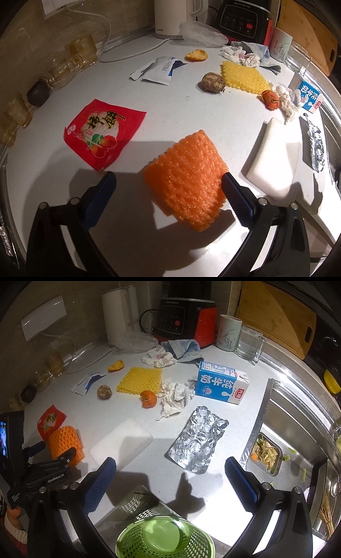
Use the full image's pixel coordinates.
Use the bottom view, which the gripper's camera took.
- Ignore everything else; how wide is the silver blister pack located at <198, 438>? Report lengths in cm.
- 6.1 centimetres
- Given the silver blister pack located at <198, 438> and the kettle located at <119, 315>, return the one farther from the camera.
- the kettle
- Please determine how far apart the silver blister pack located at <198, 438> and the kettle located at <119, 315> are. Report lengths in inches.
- 19.0 inches
